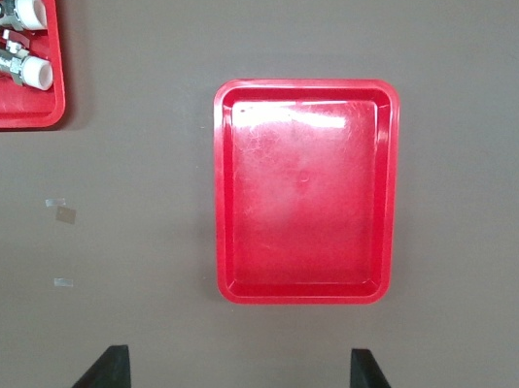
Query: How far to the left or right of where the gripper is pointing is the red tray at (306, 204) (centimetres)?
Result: 7.3 cm to the right
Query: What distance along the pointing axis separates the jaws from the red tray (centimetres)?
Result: approximately 42.7 cm
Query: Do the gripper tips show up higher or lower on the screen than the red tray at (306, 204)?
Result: lower
